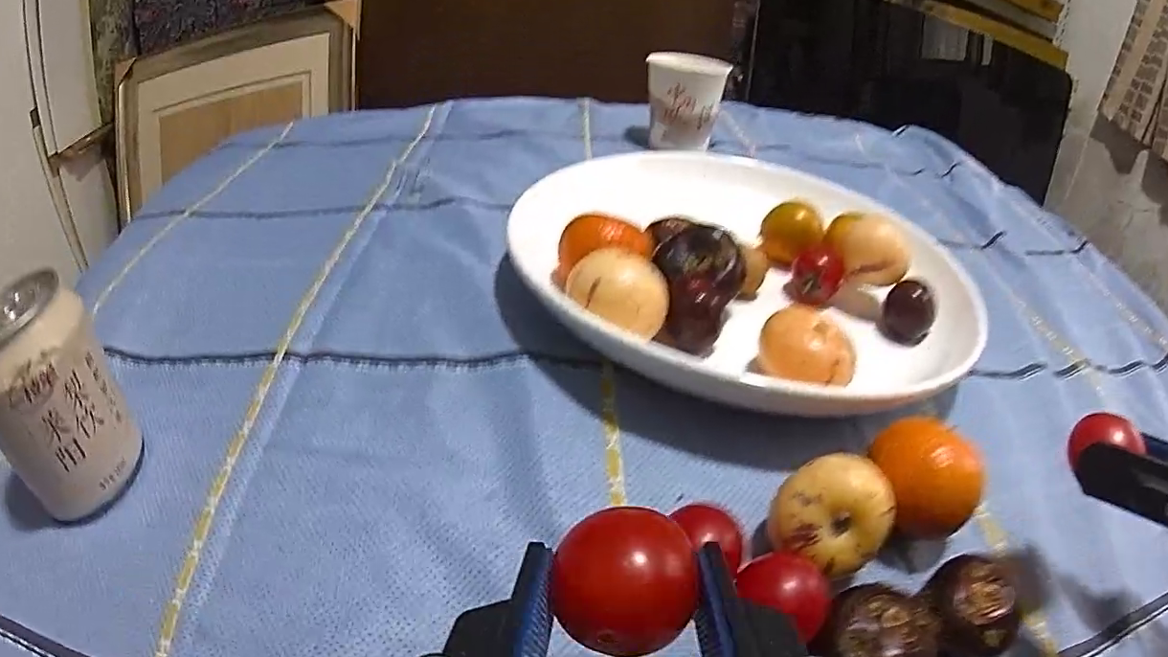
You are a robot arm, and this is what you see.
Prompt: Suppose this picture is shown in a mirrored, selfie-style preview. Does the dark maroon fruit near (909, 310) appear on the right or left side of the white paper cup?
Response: left

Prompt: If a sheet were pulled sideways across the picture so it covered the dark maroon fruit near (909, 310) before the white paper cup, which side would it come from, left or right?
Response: right

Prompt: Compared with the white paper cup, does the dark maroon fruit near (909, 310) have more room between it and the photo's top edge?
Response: yes

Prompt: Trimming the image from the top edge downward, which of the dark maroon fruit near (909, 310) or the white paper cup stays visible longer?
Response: the dark maroon fruit

